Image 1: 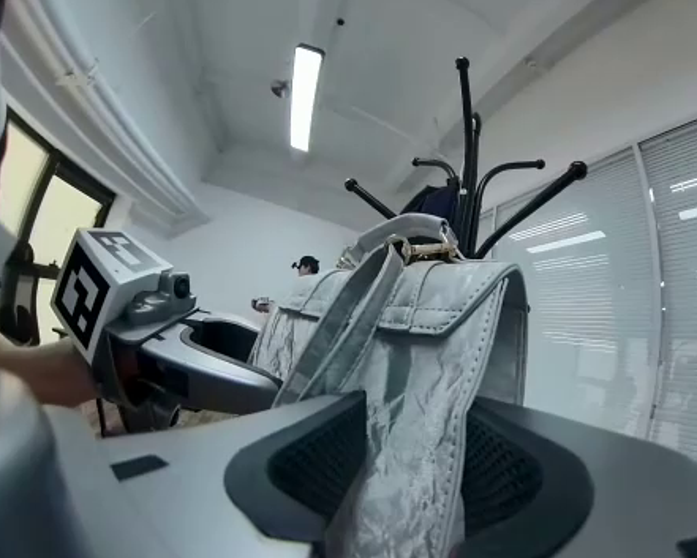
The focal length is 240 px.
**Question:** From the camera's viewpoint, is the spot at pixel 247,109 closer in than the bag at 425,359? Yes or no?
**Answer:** No

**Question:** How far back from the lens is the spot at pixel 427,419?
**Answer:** Roughly 8cm from the viewpoint.

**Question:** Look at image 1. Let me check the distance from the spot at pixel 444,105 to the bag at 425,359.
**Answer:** Somewhere around 274cm.

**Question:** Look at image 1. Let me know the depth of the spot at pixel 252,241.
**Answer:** Estimated at 320cm.

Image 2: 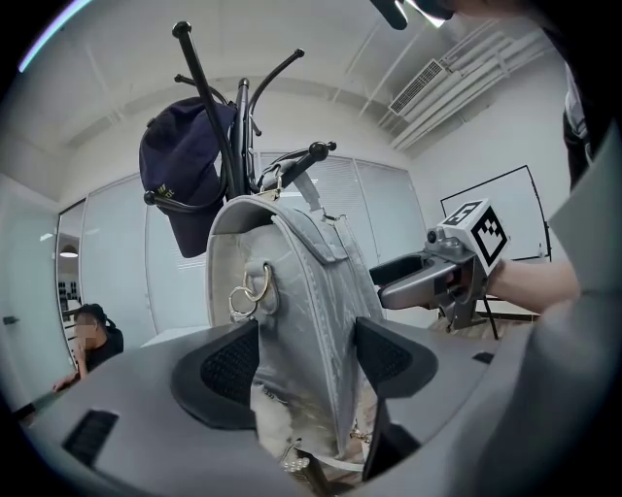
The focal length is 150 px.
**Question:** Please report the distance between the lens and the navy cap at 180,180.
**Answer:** I'd say 14cm.

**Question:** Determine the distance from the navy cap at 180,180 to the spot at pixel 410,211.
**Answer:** Estimated: 225cm.

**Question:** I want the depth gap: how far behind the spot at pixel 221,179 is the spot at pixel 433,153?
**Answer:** Depth difference is 143cm.

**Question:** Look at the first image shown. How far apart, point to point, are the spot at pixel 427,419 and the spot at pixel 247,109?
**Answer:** Looks like 351cm.

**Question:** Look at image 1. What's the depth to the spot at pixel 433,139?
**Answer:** 238cm, roughly.

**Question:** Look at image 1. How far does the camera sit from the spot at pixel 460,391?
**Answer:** Its depth is about 8cm.

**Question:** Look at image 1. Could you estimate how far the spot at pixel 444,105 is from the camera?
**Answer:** About 197cm from the camera.

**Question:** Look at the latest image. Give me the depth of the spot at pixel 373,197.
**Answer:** Close to 157cm.

